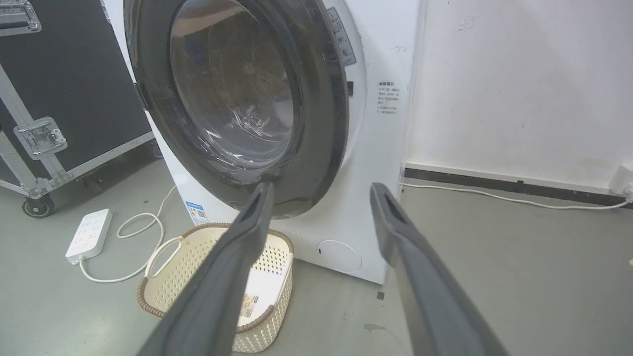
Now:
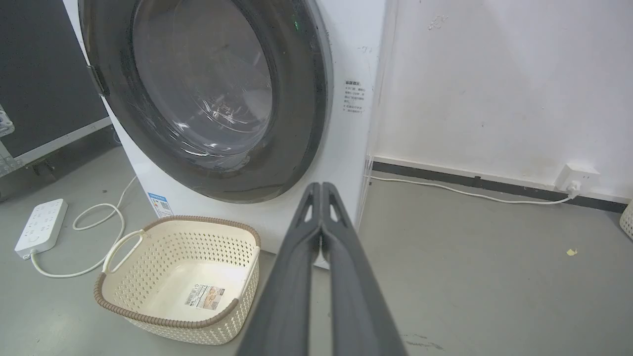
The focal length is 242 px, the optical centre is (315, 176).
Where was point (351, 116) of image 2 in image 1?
[385, 118]
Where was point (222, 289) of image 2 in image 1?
[256, 297]
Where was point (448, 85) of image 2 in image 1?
[482, 85]
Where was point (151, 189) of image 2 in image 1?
[189, 198]
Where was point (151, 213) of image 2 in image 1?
[188, 221]
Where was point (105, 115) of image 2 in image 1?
[146, 131]
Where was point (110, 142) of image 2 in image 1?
[150, 156]
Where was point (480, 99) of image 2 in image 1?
[519, 98]
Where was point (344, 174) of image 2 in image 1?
[378, 178]
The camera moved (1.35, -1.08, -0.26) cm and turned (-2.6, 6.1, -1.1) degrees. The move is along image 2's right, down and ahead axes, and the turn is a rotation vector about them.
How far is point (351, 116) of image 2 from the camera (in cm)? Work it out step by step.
Same point in image 1: (385, 118)
Lens distortion: small
Without the rotation = (385, 118) rotated by (2.6, -6.1, 1.1) degrees = (360, 109)
Shift in x = 360 − 351 = 9 px, too small to triangulate
Depth ≈ 37.5 cm
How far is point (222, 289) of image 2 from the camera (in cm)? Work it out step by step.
Same point in image 1: (256, 297)
Lens distortion: small
Without the rotation = (256, 297) rotated by (2.6, -6.1, 1.1) degrees = (227, 286)
Shift in x = 227 − 222 = 5 px, too small to triangulate
Depth ≈ 59.7 cm
